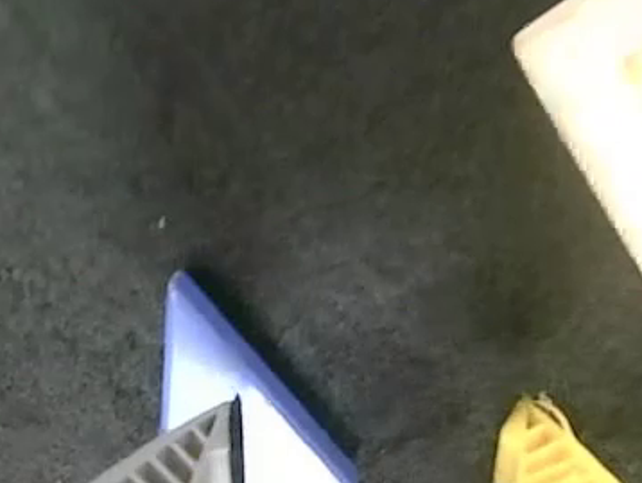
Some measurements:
Input: What's the distance from my viewpoint to the spot at 244,439, in inches? Leave out the unit.
Output: 5.1
Input: Please estimate how far the spot at 357,166 lies from the violet-blue triangle at 255,424. In inches, please. Leave out the unit.
Output: 1.8
Input: If I'm looking through this camera, how far away is the violet-blue triangle at 255,424, in inches? Leave out the unit.
Output: 5.1
Input: Along the viewing direction, how far away is the spot at 248,218, in inches? Leave out the unit.
Output: 4.9
